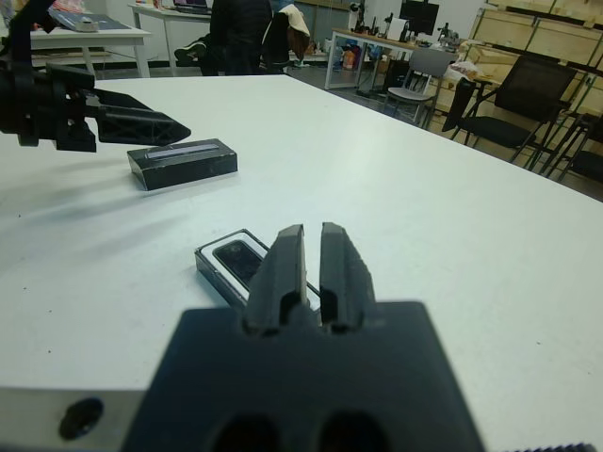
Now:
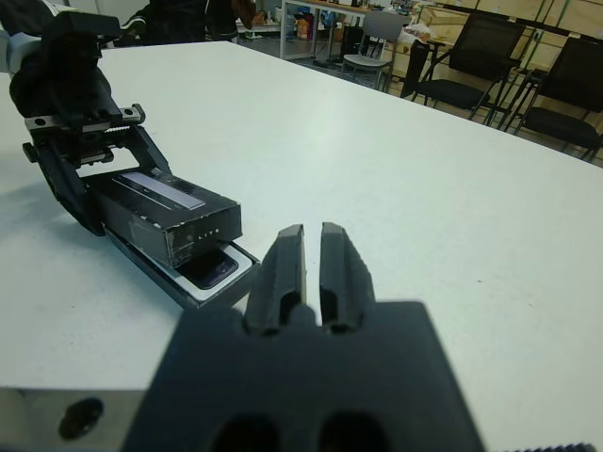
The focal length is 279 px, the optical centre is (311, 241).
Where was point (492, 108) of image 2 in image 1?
[538, 148]
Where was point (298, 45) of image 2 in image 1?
[343, 75]
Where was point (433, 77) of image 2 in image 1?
[478, 114]
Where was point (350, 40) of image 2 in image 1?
[394, 72]
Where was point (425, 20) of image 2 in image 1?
[472, 58]
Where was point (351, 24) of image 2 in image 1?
[397, 58]
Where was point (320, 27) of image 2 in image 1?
[366, 59]
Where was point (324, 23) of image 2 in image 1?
[370, 55]
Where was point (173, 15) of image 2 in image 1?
[233, 44]
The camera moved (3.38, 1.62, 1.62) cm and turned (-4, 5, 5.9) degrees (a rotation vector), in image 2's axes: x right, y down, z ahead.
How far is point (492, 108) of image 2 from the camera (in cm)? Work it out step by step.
Match in image 1: (538, 148)
Lens distortion: small
With the camera's turn undone = (538, 148) rotated by (4, -5, -5.9) degrees = (495, 111)
Parallax in x = 495 − 492 = 3 px, too small to triangulate
Depth by eye ≈ 207.2 cm
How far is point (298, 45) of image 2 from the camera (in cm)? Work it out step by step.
Match in image 1: (343, 75)
Lens distortion: small
With the camera's turn undone = (343, 75) rotated by (4, -5, -5.9) degrees = (301, 47)
Parallax in x = 301 − 298 = 3 px, too small to triangulate
Depth by eye ≈ 387.6 cm
